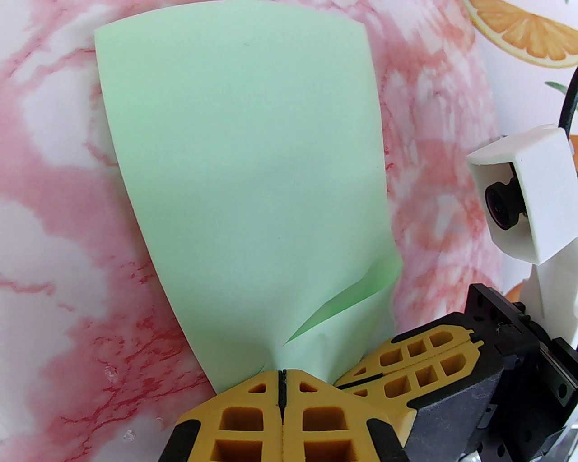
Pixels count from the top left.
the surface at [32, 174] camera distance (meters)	0.05
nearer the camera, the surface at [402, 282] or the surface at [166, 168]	surface at [166, 168]
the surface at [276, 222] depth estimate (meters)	0.09
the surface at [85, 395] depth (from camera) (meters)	0.05
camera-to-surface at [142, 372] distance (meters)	0.07
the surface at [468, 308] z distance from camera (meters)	0.14
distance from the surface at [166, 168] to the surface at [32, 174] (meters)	0.03
